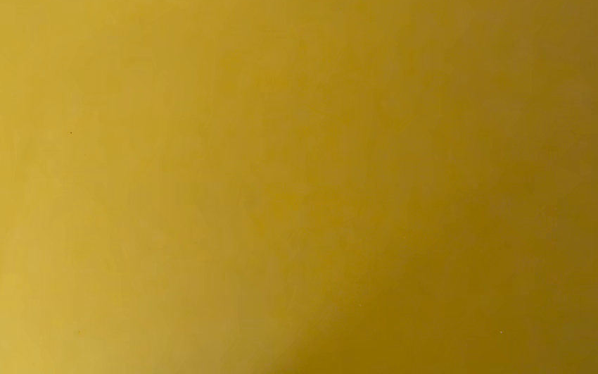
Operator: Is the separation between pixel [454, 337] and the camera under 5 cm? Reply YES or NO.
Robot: NO
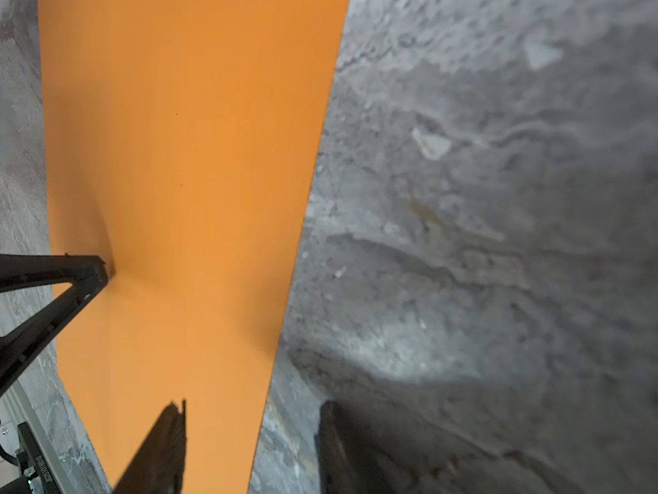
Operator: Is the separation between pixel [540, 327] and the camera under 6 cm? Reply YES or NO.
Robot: NO
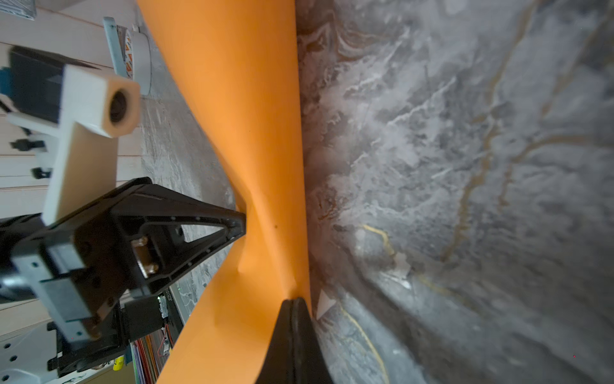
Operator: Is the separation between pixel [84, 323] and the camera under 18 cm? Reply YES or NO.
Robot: YES
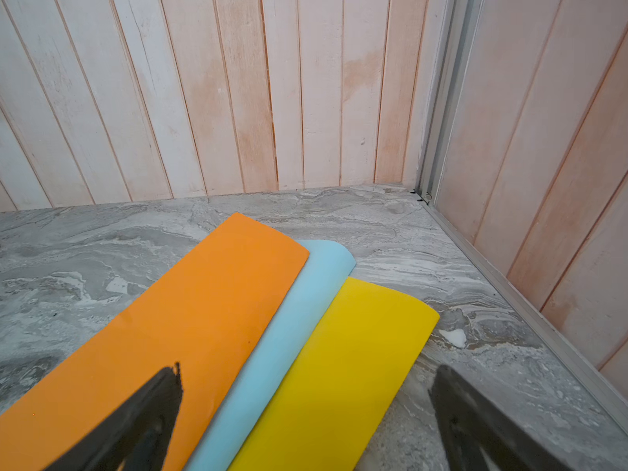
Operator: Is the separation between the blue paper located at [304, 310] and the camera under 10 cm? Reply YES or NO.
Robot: NO
